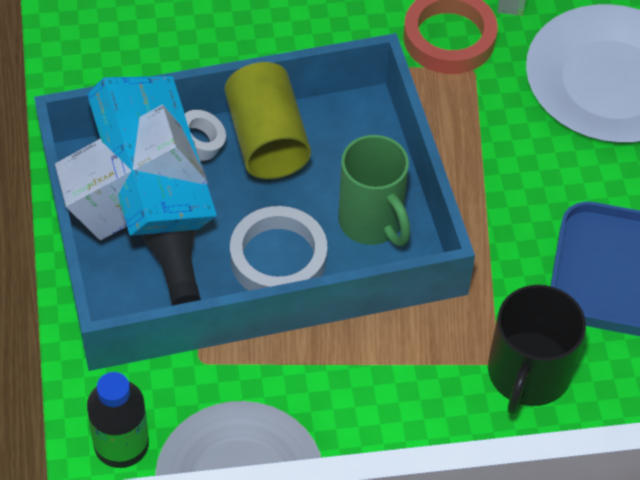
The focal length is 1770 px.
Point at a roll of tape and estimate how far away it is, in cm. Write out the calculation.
Location: (270, 222)
Edges: (230, 254), (324, 236)
Size in the image = sqrt((324 - 230)^2 + (254 - 236)^2) = 96 px
True size ≈ 10.1 cm
Depth = focal length * true size / size in the image = 1770 * 10.1 / 96 = 186.2 cm
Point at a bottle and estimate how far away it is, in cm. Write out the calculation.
Location: (118, 421)
Edges: (89, 423), (145, 416)
Size in the image = sqrt((145 - 89)^2 + (423 - 416)^2) = 56 px
True size ≈ 5.3 cm
Depth = focal length * true size / size in the image = 1770 * 5.3 / 56 = 167.5 cm
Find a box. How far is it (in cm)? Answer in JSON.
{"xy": [141, 189], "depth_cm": 175.9}
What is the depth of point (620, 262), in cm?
187.1
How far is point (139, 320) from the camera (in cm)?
173.2
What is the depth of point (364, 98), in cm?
198.4
